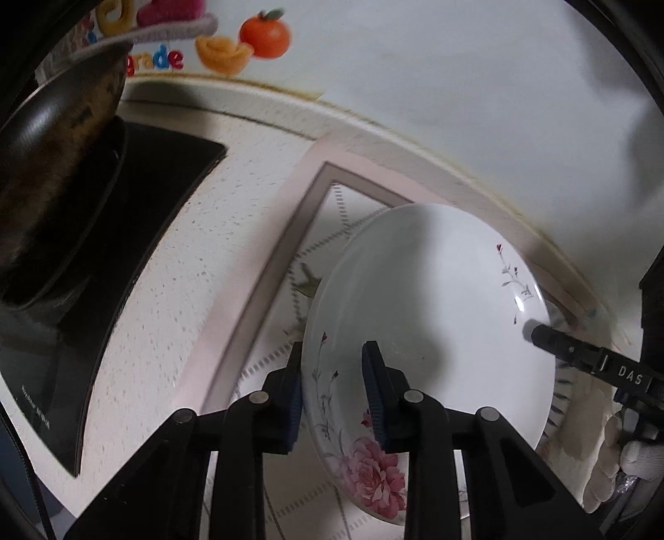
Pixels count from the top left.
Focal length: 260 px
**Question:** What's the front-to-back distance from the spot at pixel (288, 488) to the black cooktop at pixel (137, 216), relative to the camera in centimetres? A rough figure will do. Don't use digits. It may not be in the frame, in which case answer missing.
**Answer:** Three centimetres.

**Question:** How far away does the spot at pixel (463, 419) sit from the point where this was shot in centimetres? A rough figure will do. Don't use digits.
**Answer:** Seven centimetres.

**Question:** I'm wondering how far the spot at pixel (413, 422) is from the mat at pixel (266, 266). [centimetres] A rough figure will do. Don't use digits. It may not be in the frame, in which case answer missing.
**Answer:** Seventeen centimetres.

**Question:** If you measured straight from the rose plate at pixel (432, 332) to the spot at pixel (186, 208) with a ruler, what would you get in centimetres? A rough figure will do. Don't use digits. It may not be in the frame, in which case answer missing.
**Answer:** Twenty-three centimetres.

